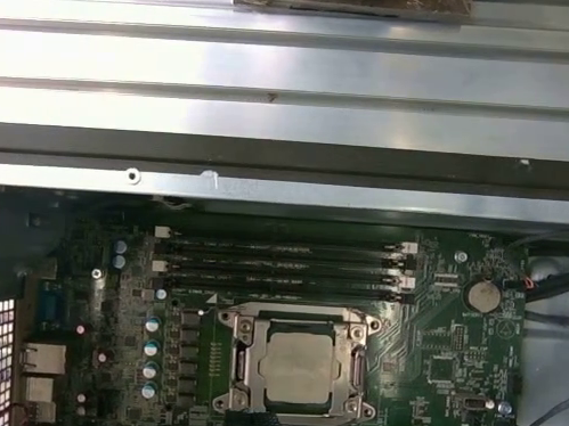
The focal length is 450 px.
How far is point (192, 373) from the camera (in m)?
0.28
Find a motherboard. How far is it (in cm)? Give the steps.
Position in the image: (370, 335)
Opposite edges: (24, 344), (518, 363)
Apparent span = √((518 - 24)² + (363 - 344)²) = 494 px
Actual span ≈ 30.7 cm
Distance = focal length · actual span / apparent span = 450 · 30.7 / 494 = 28.0 cm
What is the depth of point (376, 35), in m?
0.31
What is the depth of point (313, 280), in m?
0.29
